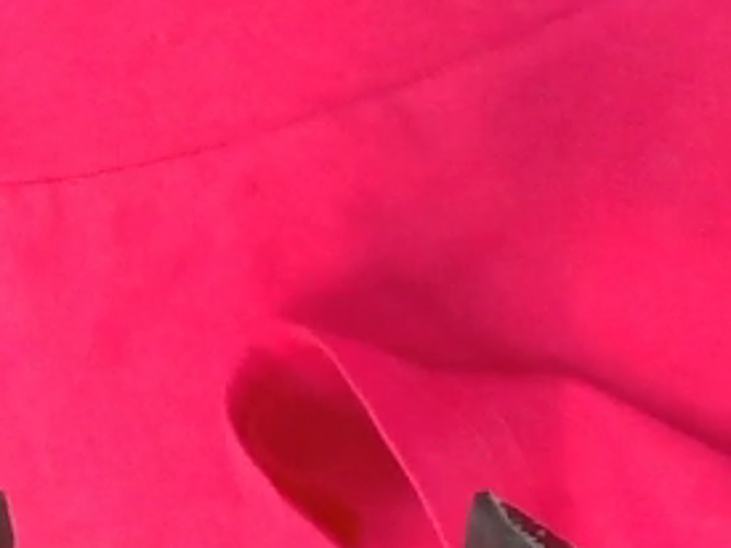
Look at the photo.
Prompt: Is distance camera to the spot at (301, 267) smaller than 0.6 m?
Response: yes

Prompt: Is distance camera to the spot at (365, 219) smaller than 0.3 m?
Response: yes

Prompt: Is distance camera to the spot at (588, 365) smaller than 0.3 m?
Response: yes

